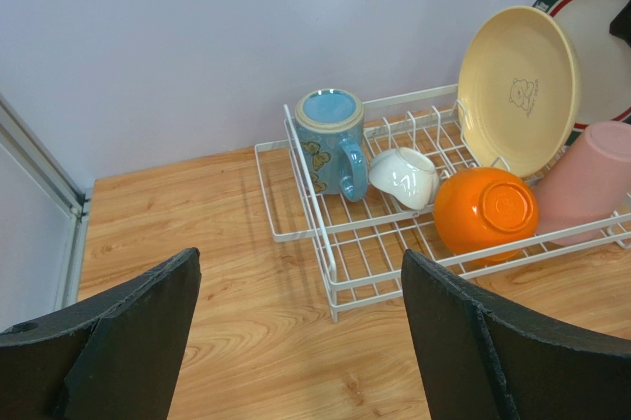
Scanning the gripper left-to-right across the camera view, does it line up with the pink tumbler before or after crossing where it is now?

After.

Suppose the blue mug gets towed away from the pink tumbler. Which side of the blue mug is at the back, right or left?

Right.

